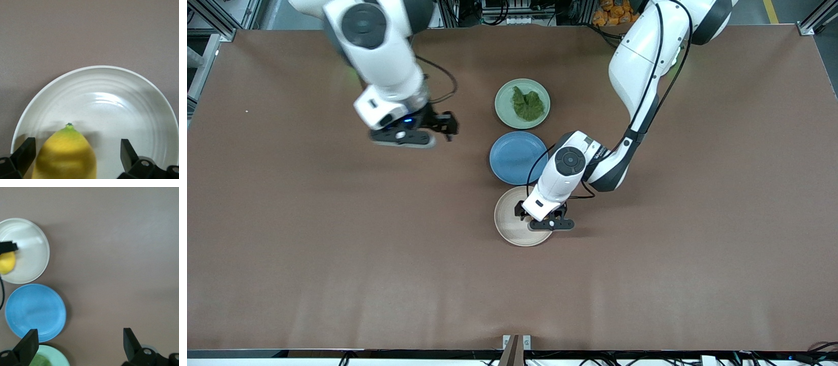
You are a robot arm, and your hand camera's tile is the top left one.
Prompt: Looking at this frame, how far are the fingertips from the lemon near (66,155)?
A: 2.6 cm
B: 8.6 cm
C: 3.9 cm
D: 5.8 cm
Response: C

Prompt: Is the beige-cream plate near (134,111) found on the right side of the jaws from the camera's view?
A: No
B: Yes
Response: B

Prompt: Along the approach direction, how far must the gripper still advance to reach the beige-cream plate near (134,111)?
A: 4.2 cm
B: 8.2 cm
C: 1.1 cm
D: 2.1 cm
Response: D

